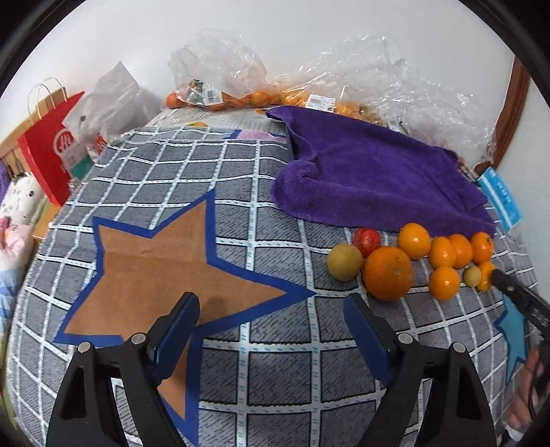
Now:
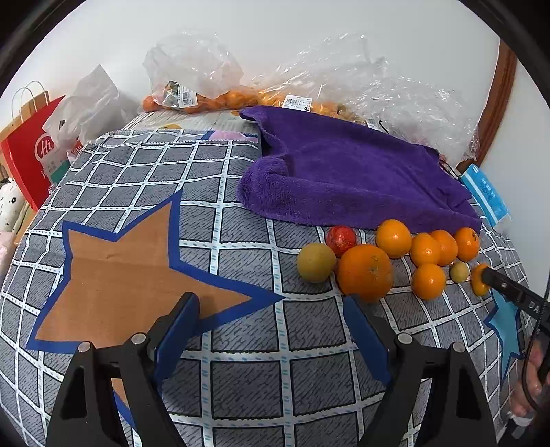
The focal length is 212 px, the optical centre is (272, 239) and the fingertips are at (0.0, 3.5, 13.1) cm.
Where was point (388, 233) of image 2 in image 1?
[409, 236]
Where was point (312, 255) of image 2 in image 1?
[340, 255]
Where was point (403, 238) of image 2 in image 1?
[423, 241]
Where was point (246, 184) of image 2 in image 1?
[279, 185]
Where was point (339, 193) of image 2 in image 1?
[364, 197]
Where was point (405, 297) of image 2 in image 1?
[423, 297]
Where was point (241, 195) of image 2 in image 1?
[274, 196]
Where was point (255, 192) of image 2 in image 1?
[288, 193]
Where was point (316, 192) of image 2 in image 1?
[343, 196]
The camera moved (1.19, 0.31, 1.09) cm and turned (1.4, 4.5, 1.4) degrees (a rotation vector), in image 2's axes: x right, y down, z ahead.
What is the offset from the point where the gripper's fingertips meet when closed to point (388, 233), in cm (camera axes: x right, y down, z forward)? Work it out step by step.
Match in image 1: (409, 236)
Lens distortion: too large to triangulate
Depth ≈ 15.6 cm
Right of the camera ≈ 9.6 cm
Down from the camera ≈ -0.5 cm
From the fingertips = (right, down, depth) - fingertips = (9.6, -0.5, 15.6) - (0.0, 3.5, 13.1) = (9.6, -4.0, 2.5) cm
Between the fingers? no
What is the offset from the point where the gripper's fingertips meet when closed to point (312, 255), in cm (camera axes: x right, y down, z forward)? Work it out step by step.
Match in image 1: (340, 255)
Lens distortion: too large to triangulate
Depth ≈ 13.4 cm
Right of the camera = (x - centre x) * depth / focal length = (312 - 272) * 13.4 / 212 = 2.5 cm
Down from the camera = (y - centre y) * depth / focal length = (255 - 239) * 13.4 / 212 = 1.0 cm
From the fingertips = (right, down, depth) - fingertips = (2.5, 1.0, 13.4) - (0.0, 3.5, 13.1) = (2.5, -2.5, 0.3) cm
Between the fingers? no
